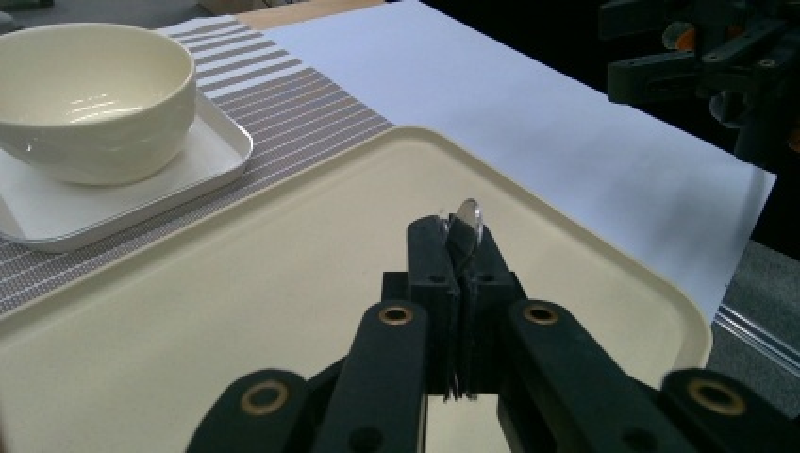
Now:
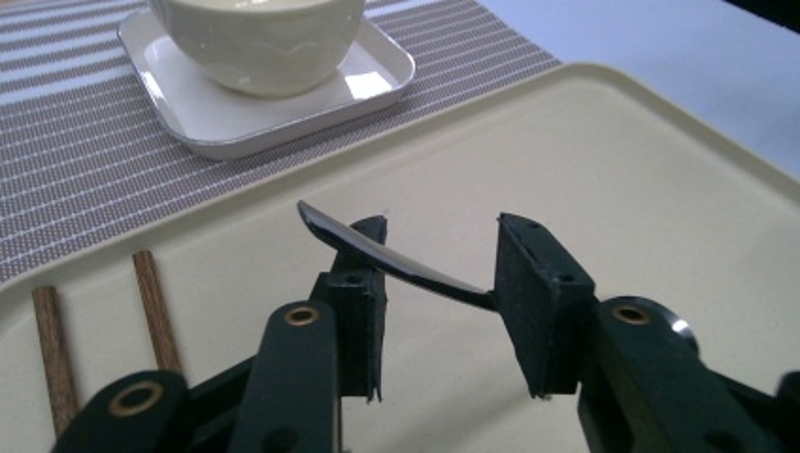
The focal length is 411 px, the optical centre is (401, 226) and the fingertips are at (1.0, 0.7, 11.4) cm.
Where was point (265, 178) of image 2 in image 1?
[106, 265]
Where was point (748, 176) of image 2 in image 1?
[531, 209]
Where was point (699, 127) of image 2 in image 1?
[494, 173]
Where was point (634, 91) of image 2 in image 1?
[448, 147]
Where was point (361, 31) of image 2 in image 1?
[203, 114]
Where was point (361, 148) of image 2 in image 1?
[197, 227]
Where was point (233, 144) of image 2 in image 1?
[68, 239]
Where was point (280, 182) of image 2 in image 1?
[117, 268]
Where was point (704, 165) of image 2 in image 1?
[500, 203]
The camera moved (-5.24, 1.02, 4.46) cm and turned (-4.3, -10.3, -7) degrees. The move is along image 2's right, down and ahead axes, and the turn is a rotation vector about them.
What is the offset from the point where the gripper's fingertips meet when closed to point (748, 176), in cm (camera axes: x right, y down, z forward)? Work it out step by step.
In image 1: (531, 209)
Lens distortion: small
Without the rotation = (531, 209) rotated by (4.3, 10.3, 7) degrees = (622, 198)
Shift in x = 622 - 748 = -126 px
Pixels from centre = 622 - 401 = 221 px
Depth = (focal length · move right - pixels from centre · move ahead) / shift = (411 · (-5.24) - 221 · 4.46) / (-126) = (-2153.64 - 985.66) / (-126) = -3139.3 / (-126) = 24.9 cm
Right of the camera ≈ 21.3 cm
Down from the camera ≈ -3.1 cm
Offset = (right, down, depth) - fingertips = (21.3, -3.1, 24.9) - (1.0, 0.7, 11.4) = (20.3, -3.8, 13.5) cm
Between the fingers? no
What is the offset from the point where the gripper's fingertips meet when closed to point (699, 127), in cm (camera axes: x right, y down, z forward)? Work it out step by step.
In image 1: (494, 173)
Lens distortion: small
Without the rotation = (494, 173) rotated by (4.3, 10.3, 7) degrees = (586, 154)
Shift in x = 586 - 699 = -113 px
Pixels from centre = 586 - 401 = 185 px
Depth = (focal length · move right - pixels from centre · move ahead) / shift = (411 · (-5.24) - 185 · 4.46) / (-113) = (-2153.64 - 825.1) / (-113) = -2978.74 / (-113) = 26.4 cm
Right of the camera ≈ 19.4 cm
Down from the camera ≈ -6.5 cm
Offset = (right, down, depth) - fingertips = (19.4, -6.5, 26.4) - (1.0, 0.7, 11.4) = (18.4, -7.2, 15.0) cm
Between the fingers? no
